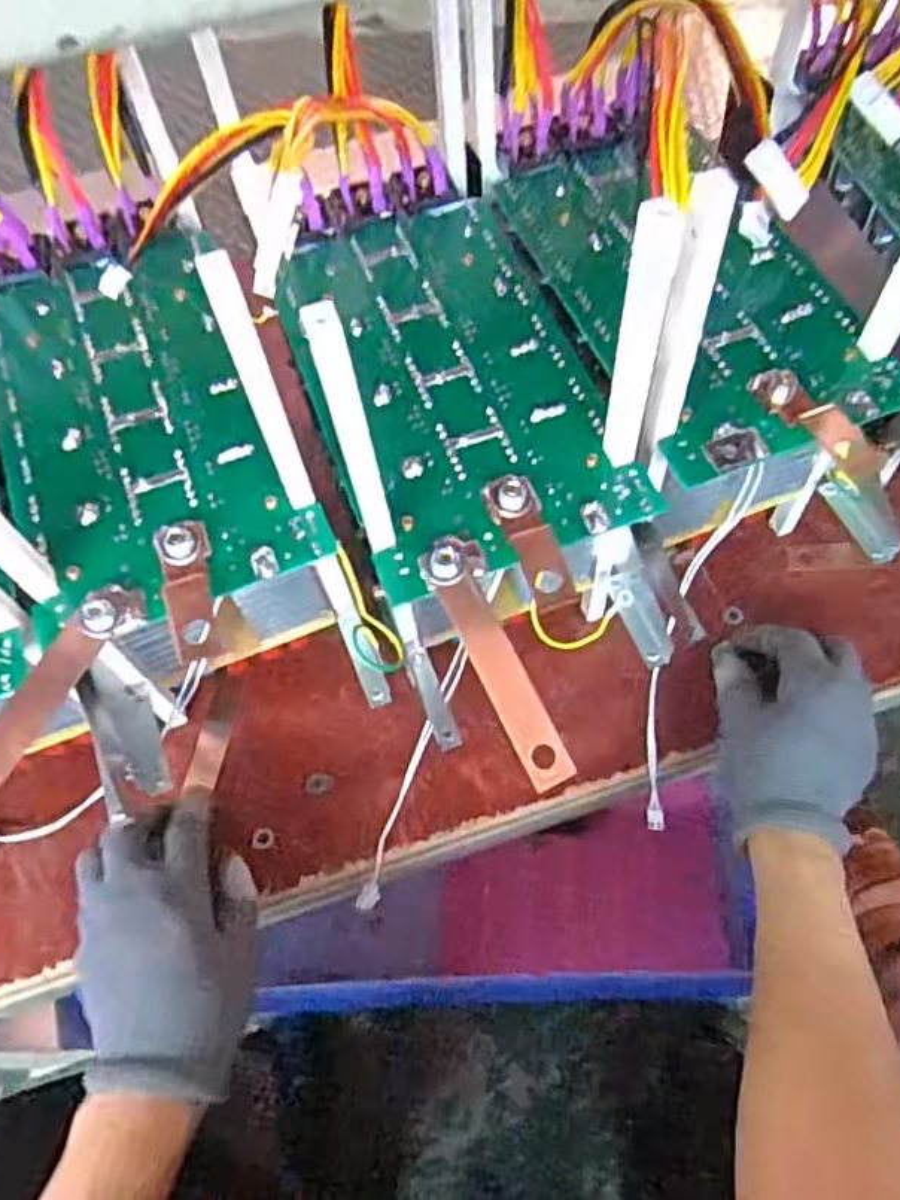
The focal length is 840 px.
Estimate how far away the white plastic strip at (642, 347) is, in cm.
33.6
